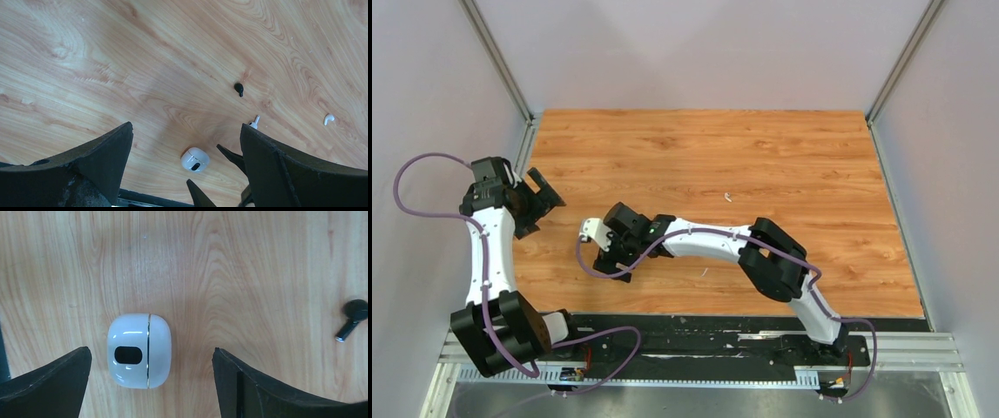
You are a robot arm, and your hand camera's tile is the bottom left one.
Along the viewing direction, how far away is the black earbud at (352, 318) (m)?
0.168 m
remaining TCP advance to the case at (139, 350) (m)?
0.007 m
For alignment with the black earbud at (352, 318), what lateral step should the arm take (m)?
right by 0.144 m
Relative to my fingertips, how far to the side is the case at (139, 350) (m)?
left by 0.007 m
